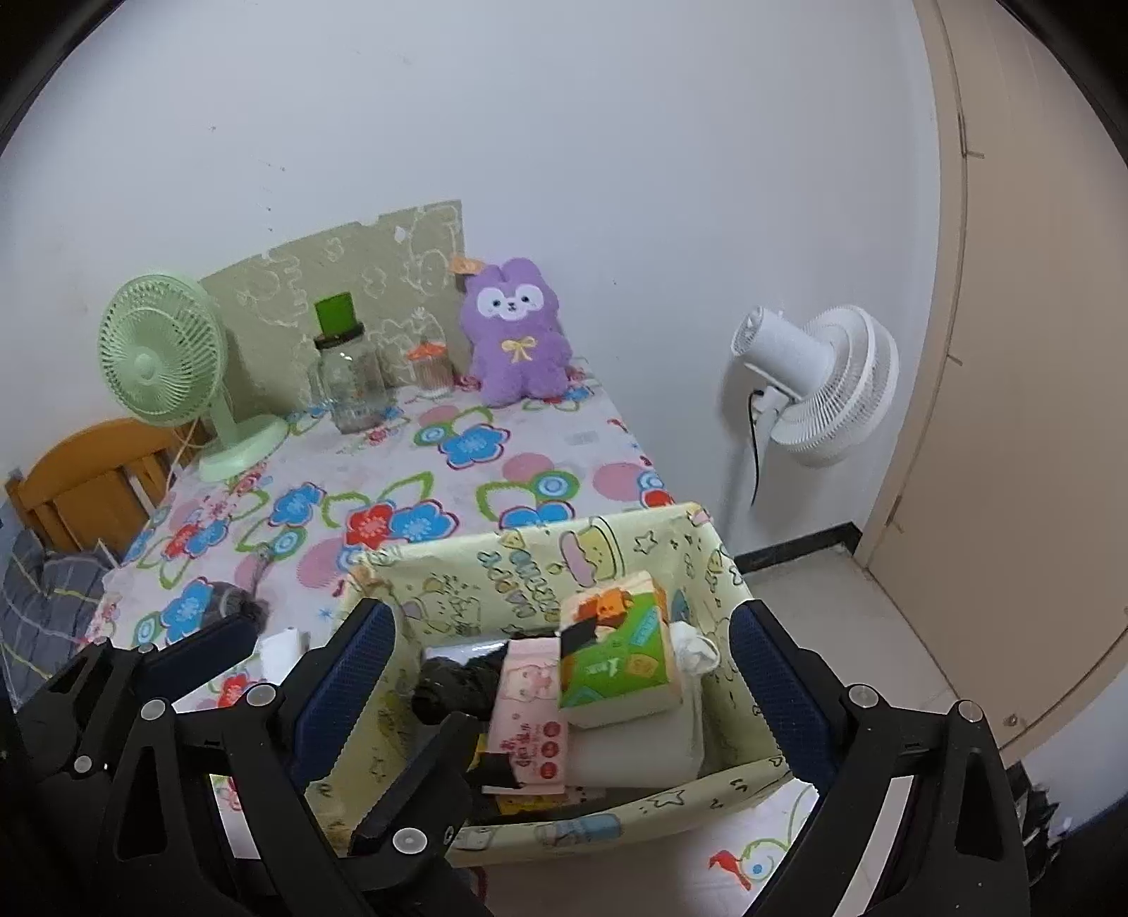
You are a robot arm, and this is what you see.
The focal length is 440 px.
Say which is nearer to the lens: the purple plush bunny or the green tissue pack @ 621,657.
The green tissue pack.
At what distance from the camera does the pink wipes pack @ 529,734 appear?
7.2 in.
the yellow cartoon-print fabric bin or the white floor fan nearer to camera
The yellow cartoon-print fabric bin.
What is the depth value of the grey sock ball?
10.6 in.
Let's figure out how wide the purple plush bunny is.
5.2 in.
